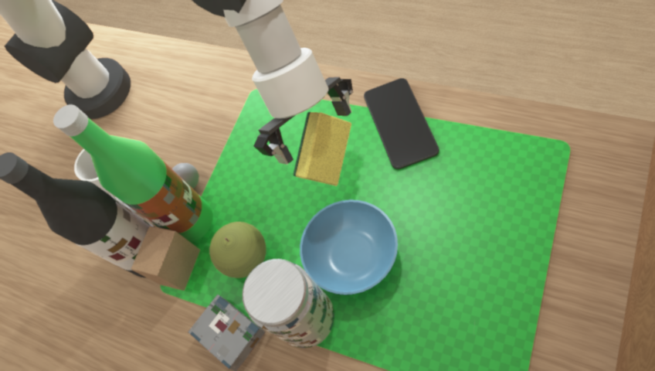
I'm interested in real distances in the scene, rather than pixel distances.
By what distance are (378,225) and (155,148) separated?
430 millimetres

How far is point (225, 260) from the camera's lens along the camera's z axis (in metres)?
0.705

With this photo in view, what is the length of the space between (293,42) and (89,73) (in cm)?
48.4

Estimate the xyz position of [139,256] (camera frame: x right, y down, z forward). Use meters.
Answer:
(-0.262, 0.098, 0.720)

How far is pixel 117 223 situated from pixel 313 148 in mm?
275

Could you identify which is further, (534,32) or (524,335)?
(534,32)

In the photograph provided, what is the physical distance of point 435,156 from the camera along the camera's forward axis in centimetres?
77.6

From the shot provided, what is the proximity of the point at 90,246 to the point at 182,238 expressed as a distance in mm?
123

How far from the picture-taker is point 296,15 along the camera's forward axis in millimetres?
2023

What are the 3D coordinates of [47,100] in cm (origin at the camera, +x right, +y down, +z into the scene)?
(-55.2, -16.8, 102.1)

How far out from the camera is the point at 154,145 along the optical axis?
2.987 feet

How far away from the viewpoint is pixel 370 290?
711 millimetres

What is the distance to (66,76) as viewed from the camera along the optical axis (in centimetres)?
89.5

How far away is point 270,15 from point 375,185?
0.304 m

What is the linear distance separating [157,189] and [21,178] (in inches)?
6.23

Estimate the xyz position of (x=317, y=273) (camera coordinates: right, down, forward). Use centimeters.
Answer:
(-1.4, 12.2, 71.4)

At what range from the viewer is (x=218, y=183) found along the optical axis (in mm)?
843

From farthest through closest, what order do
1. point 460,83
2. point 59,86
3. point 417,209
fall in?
point 460,83
point 59,86
point 417,209

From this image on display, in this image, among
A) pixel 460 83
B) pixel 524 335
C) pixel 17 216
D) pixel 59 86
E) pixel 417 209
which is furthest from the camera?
pixel 460 83

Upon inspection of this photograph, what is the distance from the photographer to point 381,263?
2.335ft

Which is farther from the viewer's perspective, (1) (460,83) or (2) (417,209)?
(1) (460,83)

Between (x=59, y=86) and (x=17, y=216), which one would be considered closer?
(x=17, y=216)

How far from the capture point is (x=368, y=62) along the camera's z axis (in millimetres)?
1843
